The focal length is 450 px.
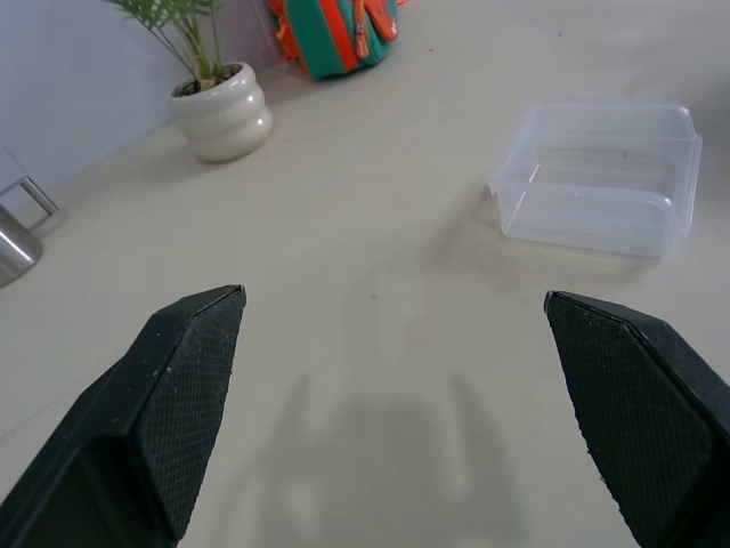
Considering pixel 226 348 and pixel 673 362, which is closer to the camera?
pixel 673 362

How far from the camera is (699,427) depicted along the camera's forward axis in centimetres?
5.9

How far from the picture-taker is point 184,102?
459mm

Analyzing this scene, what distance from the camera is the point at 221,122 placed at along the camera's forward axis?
475 millimetres

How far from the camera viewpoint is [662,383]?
0.215ft

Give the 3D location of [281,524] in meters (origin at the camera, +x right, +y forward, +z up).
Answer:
(-0.037, 0.201, -0.113)

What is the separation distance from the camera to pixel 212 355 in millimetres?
83

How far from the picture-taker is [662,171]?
28.9cm

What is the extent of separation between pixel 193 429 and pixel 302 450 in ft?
0.539

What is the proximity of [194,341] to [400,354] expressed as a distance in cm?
18.4

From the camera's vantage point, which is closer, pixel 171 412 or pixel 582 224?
pixel 171 412

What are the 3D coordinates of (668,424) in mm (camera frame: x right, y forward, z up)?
(44, 64, -22)

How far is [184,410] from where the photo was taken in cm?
7.0

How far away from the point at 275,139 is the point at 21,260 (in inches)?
11.71

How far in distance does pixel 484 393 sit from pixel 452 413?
1.8 centimetres

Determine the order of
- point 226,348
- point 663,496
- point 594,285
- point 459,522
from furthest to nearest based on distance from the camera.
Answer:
point 594,285, point 459,522, point 226,348, point 663,496

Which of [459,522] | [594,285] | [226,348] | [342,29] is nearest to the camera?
[226,348]

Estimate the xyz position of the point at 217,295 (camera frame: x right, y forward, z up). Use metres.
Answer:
(-0.030, 0.092, -0.004)

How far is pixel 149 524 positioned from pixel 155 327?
0.096 ft

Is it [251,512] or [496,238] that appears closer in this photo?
[251,512]

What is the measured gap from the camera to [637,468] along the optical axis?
0.232 ft

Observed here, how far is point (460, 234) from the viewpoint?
0.306 m

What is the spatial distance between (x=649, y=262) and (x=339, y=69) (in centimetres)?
43.7
